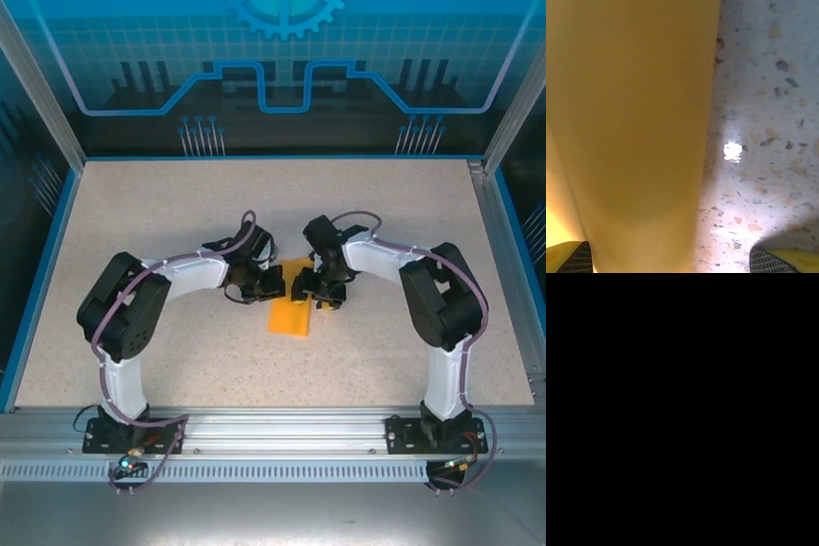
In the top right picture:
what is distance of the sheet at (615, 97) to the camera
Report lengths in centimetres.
7 cm.
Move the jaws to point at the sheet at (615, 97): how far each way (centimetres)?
1 cm left, 5 cm up.
